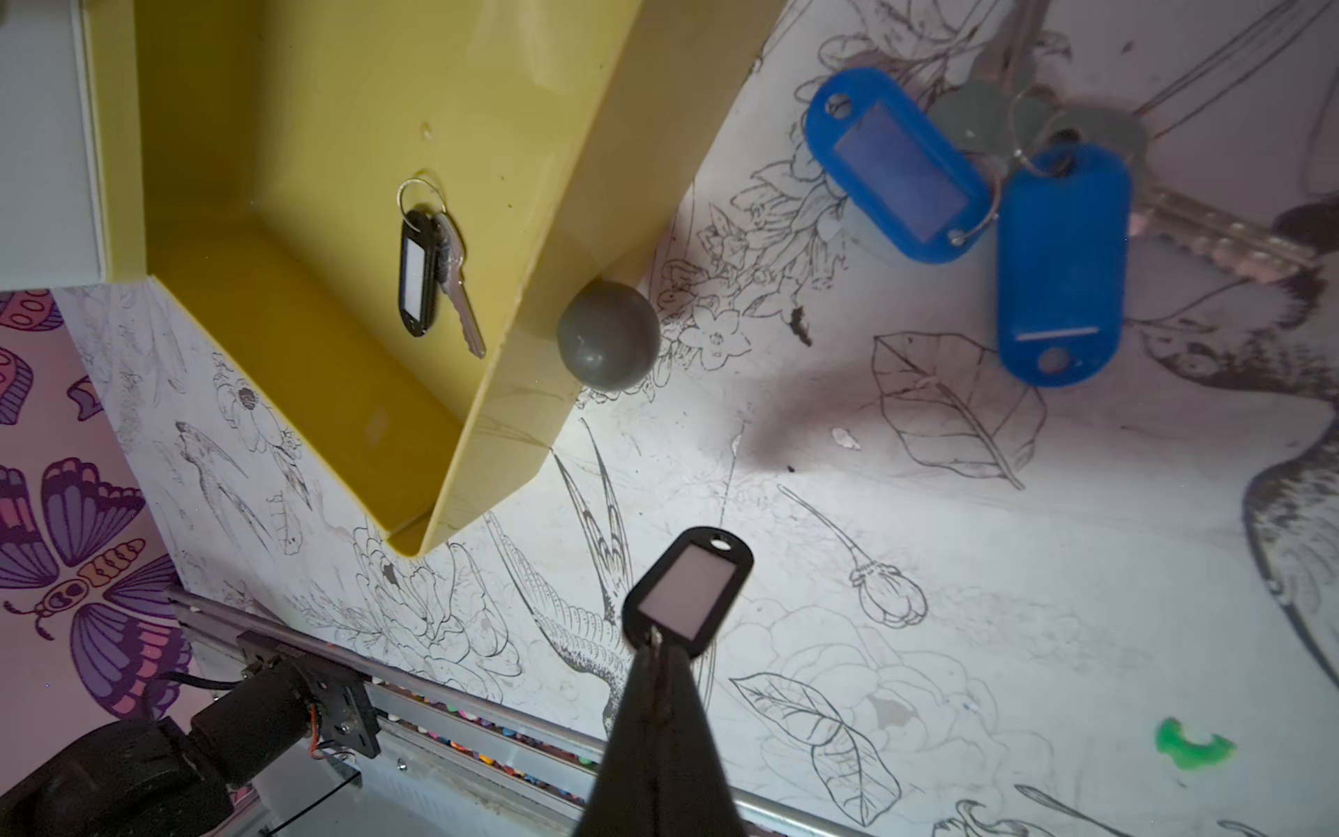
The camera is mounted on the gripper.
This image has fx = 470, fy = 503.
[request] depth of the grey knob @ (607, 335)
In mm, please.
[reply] I'd say 122 millimeters.
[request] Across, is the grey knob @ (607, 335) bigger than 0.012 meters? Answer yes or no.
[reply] yes
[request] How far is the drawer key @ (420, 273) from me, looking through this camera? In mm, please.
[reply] 191 millimeters, roughly.
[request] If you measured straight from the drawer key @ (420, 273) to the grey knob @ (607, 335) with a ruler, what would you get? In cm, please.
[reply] It comes to 11.3 centimeters.
